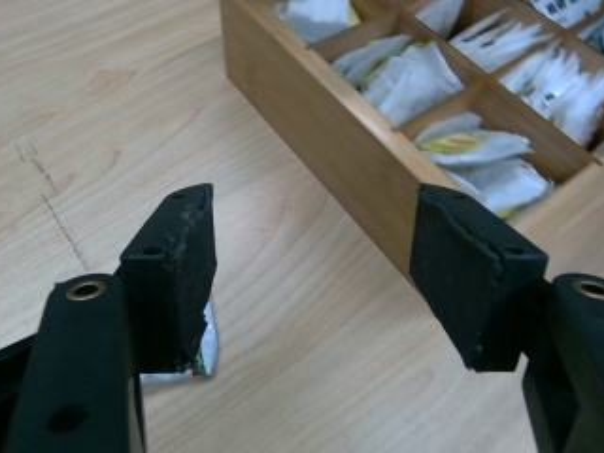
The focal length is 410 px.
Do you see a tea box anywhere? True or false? True.
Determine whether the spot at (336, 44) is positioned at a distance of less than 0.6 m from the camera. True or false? True.
